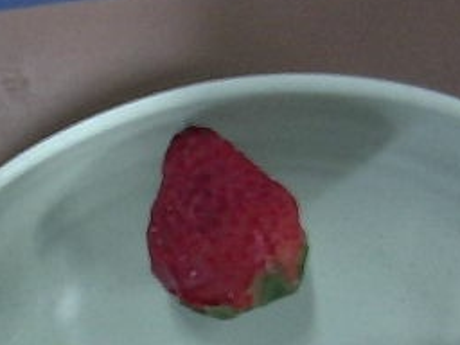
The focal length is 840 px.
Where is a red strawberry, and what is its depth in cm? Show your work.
Pixel: (227, 234)
Opposite edges: (209, 312), (247, 157)
Size in the image = sqrt((247 - 209)**2 + (312 - 157)**2) = 160 px
Physical size ~ 3.0 cm
Depth = focal length * physical size / size in the image = 840 * 3.0 / 160 = 15.8 cm
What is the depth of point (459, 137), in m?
0.16
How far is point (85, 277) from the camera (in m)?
0.18
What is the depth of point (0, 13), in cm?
17.2
